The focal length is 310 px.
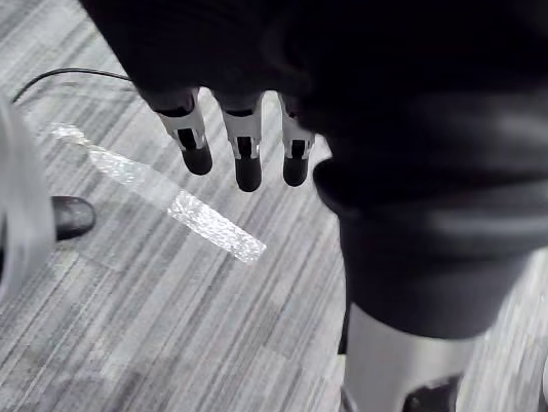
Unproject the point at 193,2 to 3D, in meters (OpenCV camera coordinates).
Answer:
(-0.018, -0.046, 0.074)

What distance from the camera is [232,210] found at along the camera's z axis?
2.108 feet

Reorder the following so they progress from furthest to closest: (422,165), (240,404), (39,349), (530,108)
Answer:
(240,404)
(39,349)
(422,165)
(530,108)

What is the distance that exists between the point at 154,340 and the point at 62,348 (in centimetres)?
13.6

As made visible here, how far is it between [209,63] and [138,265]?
0.538 metres

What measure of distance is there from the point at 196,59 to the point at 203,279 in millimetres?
558

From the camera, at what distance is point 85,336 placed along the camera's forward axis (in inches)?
20.30

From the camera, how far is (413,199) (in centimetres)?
7.1

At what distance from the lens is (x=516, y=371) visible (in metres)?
1.137

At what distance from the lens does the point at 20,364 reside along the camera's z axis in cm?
47.6

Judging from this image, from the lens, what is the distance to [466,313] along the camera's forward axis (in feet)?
0.278

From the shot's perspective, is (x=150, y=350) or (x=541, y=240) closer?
(x=541, y=240)

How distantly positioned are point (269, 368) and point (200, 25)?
698 millimetres

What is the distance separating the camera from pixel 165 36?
8.4cm

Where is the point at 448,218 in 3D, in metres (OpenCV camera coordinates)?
(0.040, 0.003, 0.069)

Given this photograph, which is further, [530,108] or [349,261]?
[349,261]

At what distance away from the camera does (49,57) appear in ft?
1.770

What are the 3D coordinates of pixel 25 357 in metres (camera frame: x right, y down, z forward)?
(-0.379, 0.231, 0.479)

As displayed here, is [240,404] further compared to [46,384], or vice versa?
[240,404]

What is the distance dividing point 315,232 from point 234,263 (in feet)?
0.689

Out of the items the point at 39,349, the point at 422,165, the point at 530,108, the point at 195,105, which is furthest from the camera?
the point at 39,349

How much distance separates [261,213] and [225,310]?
0.212 m

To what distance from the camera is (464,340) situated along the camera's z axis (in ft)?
0.304
